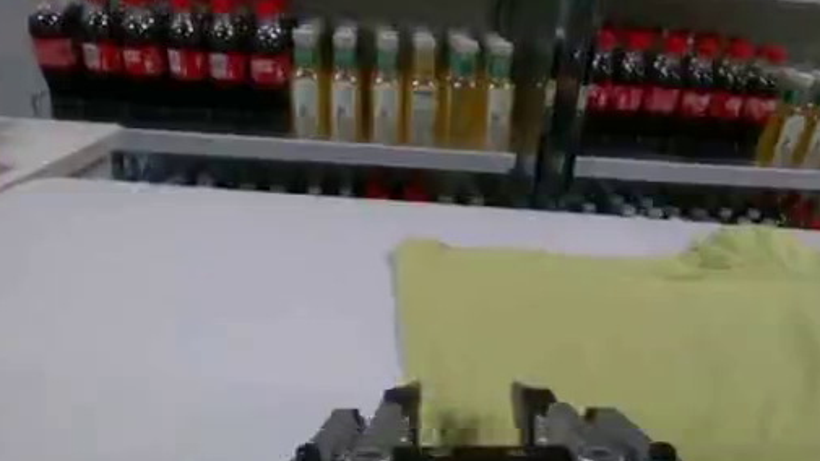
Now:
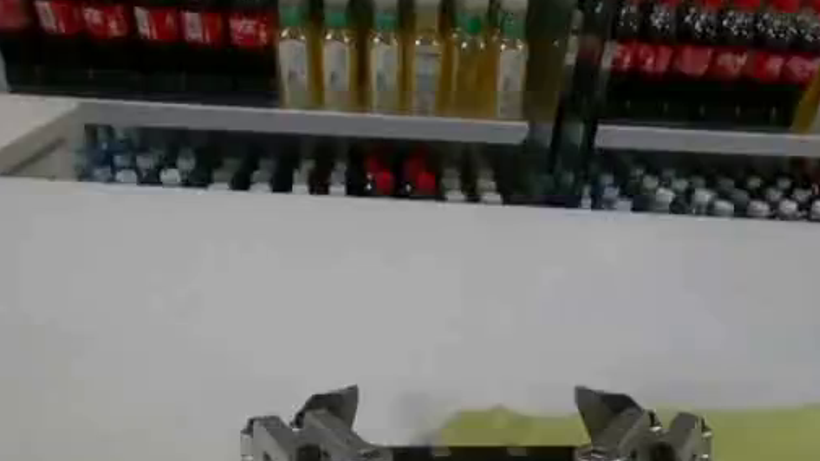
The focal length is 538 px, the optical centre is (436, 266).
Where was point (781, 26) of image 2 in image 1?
[739, 71]
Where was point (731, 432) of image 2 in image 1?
[647, 356]
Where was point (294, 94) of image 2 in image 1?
[305, 127]
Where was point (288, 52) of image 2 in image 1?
[301, 89]
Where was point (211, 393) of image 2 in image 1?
[250, 321]
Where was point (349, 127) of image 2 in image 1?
[353, 156]
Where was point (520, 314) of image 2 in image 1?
[490, 280]
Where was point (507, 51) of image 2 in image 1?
[495, 90]
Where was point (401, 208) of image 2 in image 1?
[398, 208]
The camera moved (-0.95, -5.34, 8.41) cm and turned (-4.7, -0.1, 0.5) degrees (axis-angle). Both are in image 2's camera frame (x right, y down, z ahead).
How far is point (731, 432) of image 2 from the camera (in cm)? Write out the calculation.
In image 1: (647, 356)
Lens distortion: small
Corrected for the turn = (647, 356) rotated by (4.7, 0.1, -0.5) degrees = (647, 309)
Disparity in y = 309 − 432 = -123 px
Pixels from centre = 309 − 266 = 43 px
Depth = (focal length × move down − pixels from centre × move ahead) ÷ disparity = (538 × (-5.34) − 43 × 8.41) ÷ (-123) = (-2872.92 − 361.63) ÷ (-123) = -3234.55 ÷ (-123) = 26.3 cm
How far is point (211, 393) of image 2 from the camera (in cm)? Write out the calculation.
In image 1: (250, 321)
Lens distortion: small
Corrected for the turn = (250, 321) rotated by (4.7, 0.1, -0.5) degrees = (252, 278)
Disparity in y = 278 − 393 = -115 px
Pixels from centre = 278 − 266 = 12 px
Depth = (focal length × move down − pixels from centre × move ahead) ÷ disparity = (538 × (-5.34) − 12 × 8.41) ÷ (-115) = (-2872.92 − 100.92) ÷ (-115) = -2973.84 ÷ (-115) = 25.9 cm
